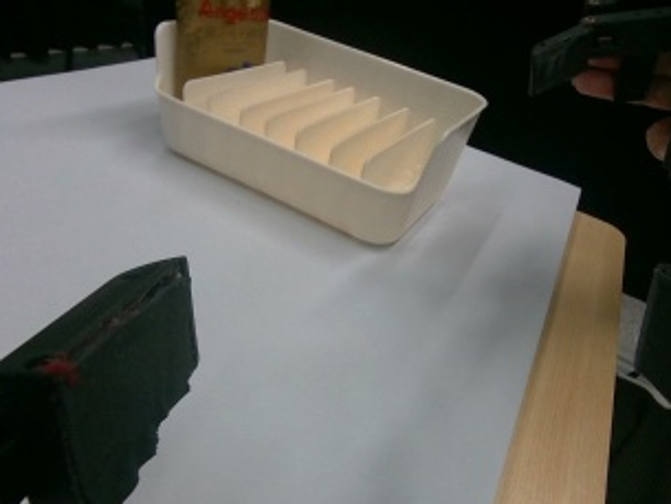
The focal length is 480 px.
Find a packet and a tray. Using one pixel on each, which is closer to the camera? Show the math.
Packet: at (218, 25), depth: about 36.8 cm
Tray: at (346, 192), depth: about 31.4 cm
Depths: 31.4 < 36.8
Closer to the camera: tray
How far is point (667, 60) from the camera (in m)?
0.27
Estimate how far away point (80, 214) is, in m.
0.30
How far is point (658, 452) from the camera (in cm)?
31.8
